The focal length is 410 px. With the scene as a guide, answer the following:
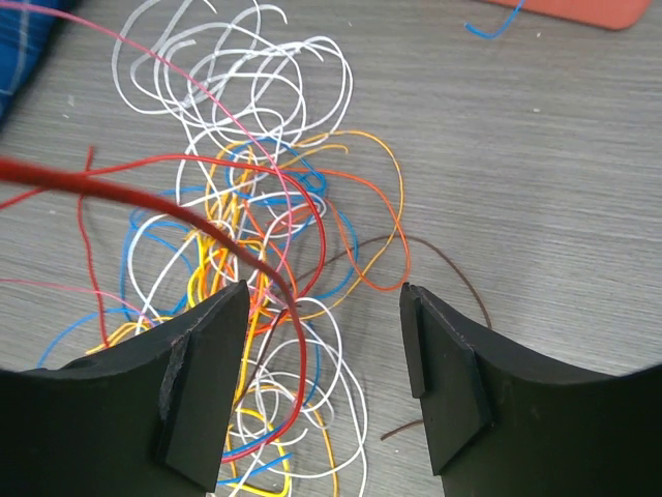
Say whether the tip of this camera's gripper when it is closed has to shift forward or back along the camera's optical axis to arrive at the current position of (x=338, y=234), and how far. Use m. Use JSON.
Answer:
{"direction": "forward", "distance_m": 0.168}

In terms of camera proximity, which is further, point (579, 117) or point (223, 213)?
point (223, 213)

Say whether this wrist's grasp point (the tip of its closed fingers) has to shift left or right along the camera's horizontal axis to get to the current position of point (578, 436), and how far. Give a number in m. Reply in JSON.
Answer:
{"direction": "right", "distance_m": 0.034}

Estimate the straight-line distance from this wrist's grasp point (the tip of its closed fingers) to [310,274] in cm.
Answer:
16.8

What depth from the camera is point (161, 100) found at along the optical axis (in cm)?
38.5

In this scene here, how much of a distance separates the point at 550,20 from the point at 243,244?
0.301 meters

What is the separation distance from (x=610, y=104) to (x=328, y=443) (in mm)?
318

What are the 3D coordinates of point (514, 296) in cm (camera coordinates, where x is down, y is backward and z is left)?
(3.4, -27.9, -12.6)

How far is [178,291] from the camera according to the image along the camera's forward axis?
34.1 centimetres

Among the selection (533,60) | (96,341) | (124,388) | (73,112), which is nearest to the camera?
(124,388)

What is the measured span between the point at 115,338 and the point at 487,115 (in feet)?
1.171

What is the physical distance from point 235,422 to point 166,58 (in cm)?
34.4

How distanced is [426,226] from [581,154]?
0.121 meters

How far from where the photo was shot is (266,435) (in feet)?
0.972

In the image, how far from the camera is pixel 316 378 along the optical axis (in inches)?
11.80

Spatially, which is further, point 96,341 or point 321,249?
point 96,341

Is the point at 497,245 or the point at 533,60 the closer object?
the point at 497,245

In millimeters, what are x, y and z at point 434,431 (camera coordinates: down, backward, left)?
(51, -111, -28)

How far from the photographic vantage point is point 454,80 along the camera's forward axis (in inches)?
12.65

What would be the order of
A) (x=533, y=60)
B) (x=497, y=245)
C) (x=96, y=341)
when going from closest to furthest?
(x=497, y=245)
(x=533, y=60)
(x=96, y=341)

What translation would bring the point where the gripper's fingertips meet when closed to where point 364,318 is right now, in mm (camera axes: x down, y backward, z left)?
(34, -151, -27)

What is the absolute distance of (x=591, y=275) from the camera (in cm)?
27.1

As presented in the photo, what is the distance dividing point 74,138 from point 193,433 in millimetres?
412

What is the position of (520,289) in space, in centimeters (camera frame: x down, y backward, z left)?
(2.9, -27.9, -13.0)

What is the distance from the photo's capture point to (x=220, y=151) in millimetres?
358

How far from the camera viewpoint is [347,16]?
14.03 inches

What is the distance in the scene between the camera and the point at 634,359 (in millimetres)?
256
